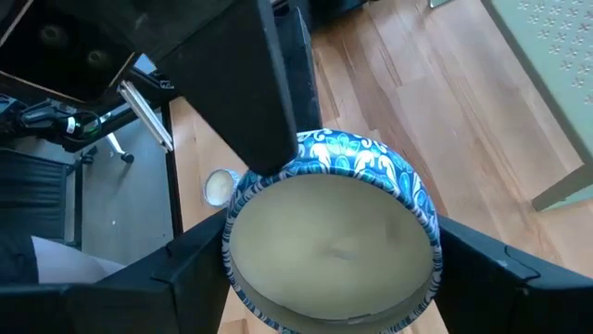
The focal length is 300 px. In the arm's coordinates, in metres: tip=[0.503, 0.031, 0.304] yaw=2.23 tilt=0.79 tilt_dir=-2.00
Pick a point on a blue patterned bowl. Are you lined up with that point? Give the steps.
Blue patterned bowl: at (331, 237)
Going straight down, the gripper lands at: (331, 218)
Offset right in the picture ≈ 0.004 m
Offset up in the picture ≈ -0.008 m
Picture right, in the arm's axes = (cos(yaw), sin(yaw)) = (cos(2.23), sin(2.23)) = (-0.612, 0.790)
Picture up, in the arm's axes = (-sin(yaw), cos(yaw)) = (-0.790, -0.612)
Move = offset right × picture right + offset up × picture up = 0.004 × (-0.612, 0.790) + (-0.008) × (-0.790, -0.612) = (0.004, 0.008) m
Goal = tip + move = (0.503, 0.031) + (0.004, 0.008) = (0.507, 0.039) m
Length of the move = √(0.004² + 0.008²) = 0.009 m
Lined up (within 0.02 m)? 0.009 < 0.02, so yes
